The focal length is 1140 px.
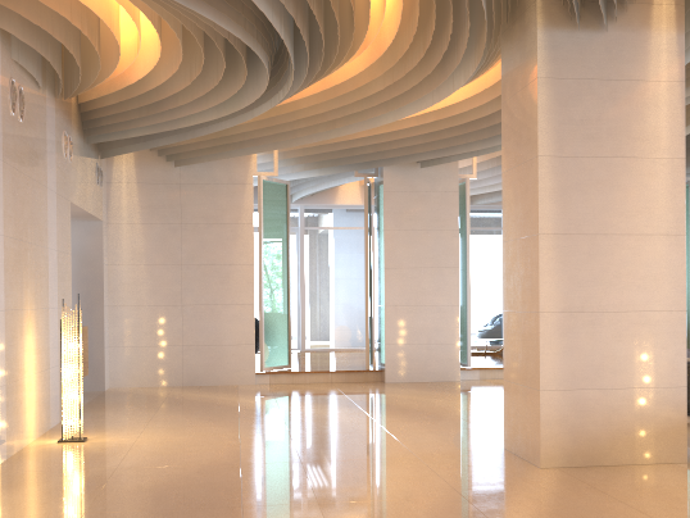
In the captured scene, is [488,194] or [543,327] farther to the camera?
[488,194]

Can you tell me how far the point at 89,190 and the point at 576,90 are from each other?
29.4 ft

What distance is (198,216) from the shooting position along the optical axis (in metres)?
18.6

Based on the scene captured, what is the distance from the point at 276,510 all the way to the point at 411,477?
1567mm

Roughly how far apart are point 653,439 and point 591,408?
1.92ft

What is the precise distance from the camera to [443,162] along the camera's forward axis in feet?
59.1

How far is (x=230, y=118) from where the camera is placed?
14.2 m

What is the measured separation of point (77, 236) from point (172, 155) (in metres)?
1.96

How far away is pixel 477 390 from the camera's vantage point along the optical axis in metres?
16.7

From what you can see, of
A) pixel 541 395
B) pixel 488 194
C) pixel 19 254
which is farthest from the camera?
pixel 488 194

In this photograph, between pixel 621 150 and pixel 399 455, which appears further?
pixel 399 455

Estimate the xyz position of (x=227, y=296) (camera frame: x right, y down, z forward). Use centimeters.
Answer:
(-188, 62, 1858)

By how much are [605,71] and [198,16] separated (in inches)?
128

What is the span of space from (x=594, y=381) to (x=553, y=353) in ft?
1.36

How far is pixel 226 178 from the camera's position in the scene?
734 inches

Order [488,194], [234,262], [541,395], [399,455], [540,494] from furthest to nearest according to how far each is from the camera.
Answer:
[488,194], [234,262], [399,455], [541,395], [540,494]

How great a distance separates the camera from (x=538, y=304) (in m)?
9.02

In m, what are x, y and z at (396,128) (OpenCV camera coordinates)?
(0.77, -1.90, 16.72)

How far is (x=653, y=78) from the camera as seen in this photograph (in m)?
9.14

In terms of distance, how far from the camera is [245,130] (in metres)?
16.4

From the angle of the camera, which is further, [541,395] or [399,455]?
[399,455]

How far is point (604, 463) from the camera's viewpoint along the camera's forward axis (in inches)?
354

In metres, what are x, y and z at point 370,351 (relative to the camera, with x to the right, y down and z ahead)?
(0.43, 1.58, 19.34)
